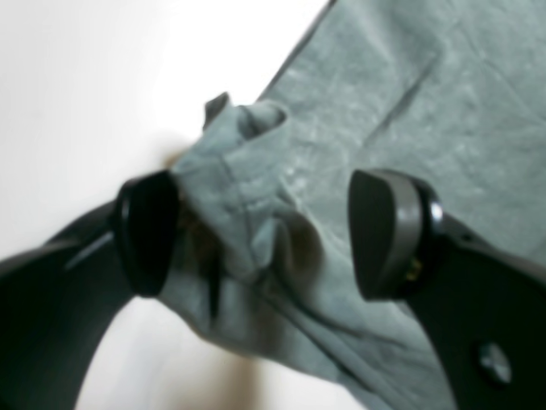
- camera range to the point at (13, 60): 13.6 cm
- depth reading for the point at (293, 104): 17.0 cm
- the point at (133, 61) observed depth: 14.9 cm
